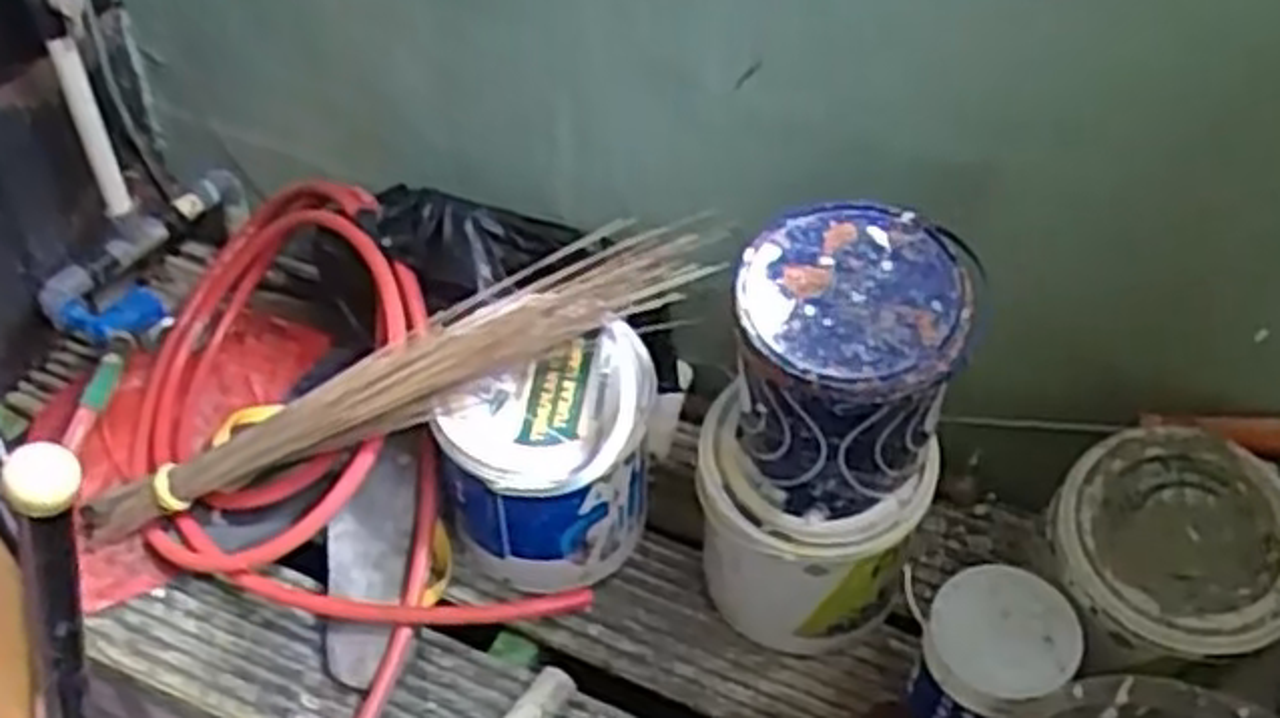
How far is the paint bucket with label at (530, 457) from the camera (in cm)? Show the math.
Opposite edges: (583, 337), (583, 588)
True size: about 21.0 cm
Size in the image = 588 - 337 = 251 px
Focal length: about 1260 px
Depth = focal length * true size / size in the image = 1260 * 21.0 / 251 = 105.4 cm
